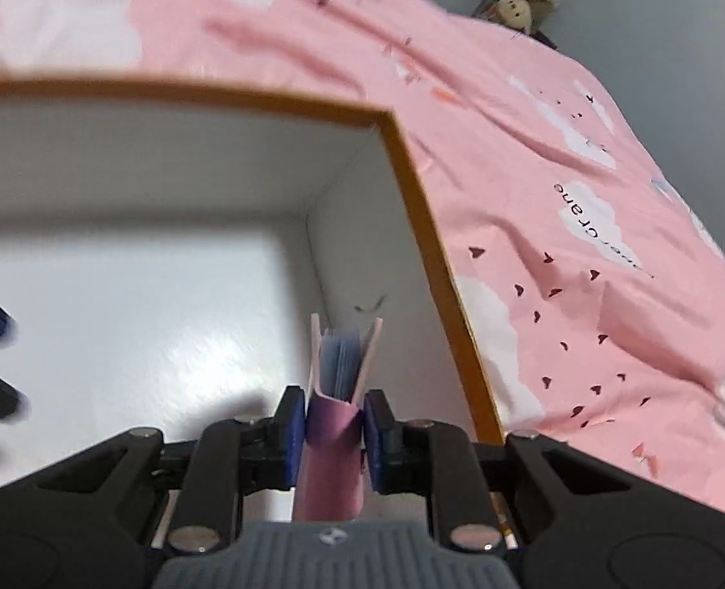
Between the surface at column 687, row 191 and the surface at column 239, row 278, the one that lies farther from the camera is the surface at column 687, row 191.
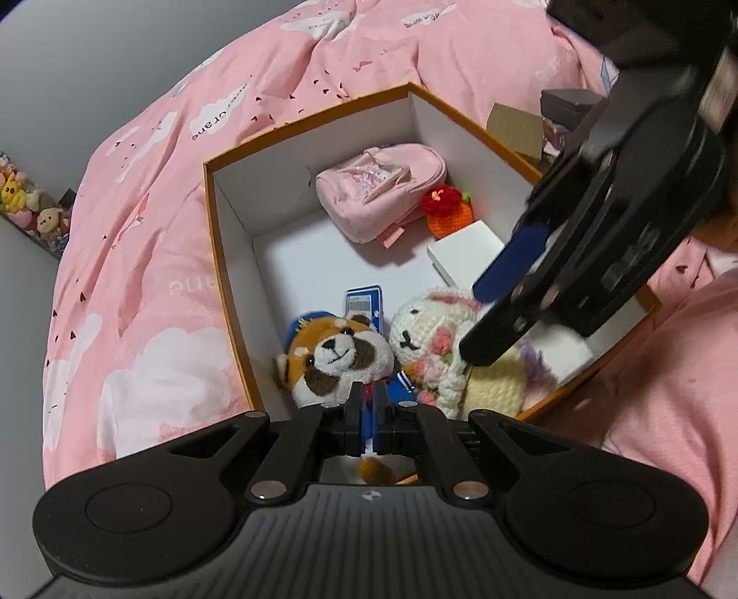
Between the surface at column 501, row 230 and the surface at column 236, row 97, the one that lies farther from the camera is the surface at column 236, row 97.
